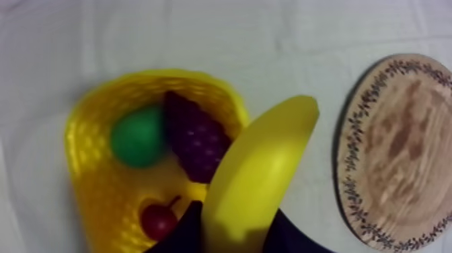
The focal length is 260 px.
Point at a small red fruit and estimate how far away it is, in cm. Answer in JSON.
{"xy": [158, 219], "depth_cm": 30.1}
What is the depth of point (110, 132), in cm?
28.9
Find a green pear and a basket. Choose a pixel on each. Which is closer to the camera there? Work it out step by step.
Green pear: pixel (137, 136), depth: about 28.5 cm
Basket: pixel (90, 175), depth: about 25.4 cm
Depths: 25.4 < 28.5
Closer to the camera: basket
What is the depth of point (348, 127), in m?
0.326
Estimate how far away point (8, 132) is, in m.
0.352
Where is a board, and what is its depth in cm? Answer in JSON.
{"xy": [397, 151], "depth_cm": 32.8}
